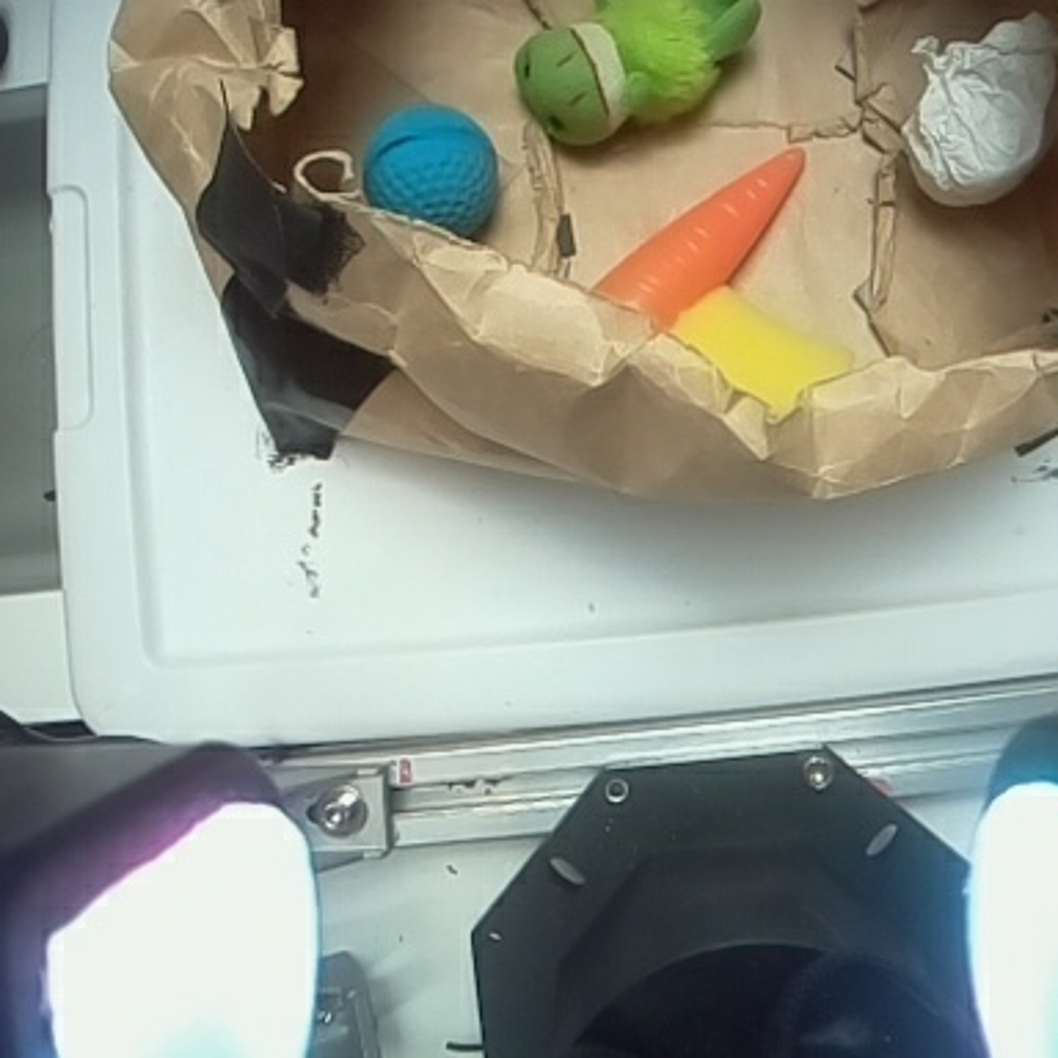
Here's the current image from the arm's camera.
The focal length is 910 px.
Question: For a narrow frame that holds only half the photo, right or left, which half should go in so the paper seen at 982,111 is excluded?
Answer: left

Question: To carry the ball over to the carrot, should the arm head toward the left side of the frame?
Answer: no

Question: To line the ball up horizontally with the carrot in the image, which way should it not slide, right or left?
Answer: left

